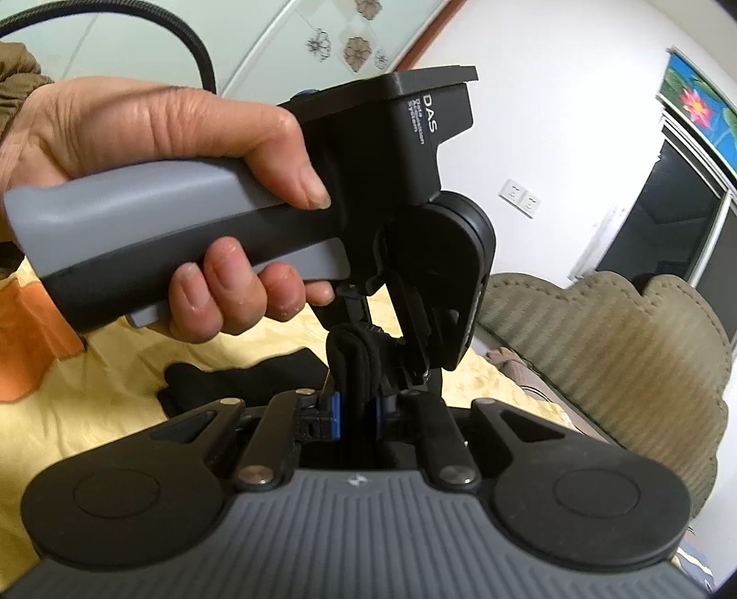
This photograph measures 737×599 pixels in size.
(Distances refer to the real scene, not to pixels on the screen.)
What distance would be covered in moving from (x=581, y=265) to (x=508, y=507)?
149.9 centimetres

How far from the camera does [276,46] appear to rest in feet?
2.737

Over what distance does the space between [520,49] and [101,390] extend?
1.867 m

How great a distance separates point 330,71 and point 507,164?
0.826 m

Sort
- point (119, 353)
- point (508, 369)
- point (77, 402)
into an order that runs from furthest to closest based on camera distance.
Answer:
point (508, 369), point (119, 353), point (77, 402)

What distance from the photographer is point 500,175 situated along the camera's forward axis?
1.319m

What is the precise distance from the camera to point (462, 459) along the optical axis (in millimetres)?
61

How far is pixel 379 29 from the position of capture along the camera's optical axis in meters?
1.108

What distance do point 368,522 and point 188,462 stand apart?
3.7 centimetres

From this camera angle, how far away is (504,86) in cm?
126.3

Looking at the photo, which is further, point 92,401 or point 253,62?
point 253,62

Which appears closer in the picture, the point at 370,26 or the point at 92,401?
the point at 92,401

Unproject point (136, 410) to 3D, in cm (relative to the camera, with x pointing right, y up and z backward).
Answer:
(-14.0, -7.3, -17.4)

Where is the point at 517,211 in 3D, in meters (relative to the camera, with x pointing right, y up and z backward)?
(0.663, 0.352, -1.306)

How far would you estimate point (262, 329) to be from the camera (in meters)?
0.349

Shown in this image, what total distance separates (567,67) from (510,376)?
4.708 ft

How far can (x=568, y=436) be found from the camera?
63 millimetres

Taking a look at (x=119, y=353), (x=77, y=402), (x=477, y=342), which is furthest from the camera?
(x=477, y=342)

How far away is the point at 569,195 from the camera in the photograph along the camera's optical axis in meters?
1.223

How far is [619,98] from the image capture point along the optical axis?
1058mm

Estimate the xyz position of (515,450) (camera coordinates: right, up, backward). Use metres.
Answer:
(0.032, -0.032, -0.060)

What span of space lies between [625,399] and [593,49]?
5.494 feet

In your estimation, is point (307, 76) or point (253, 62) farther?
point (307, 76)
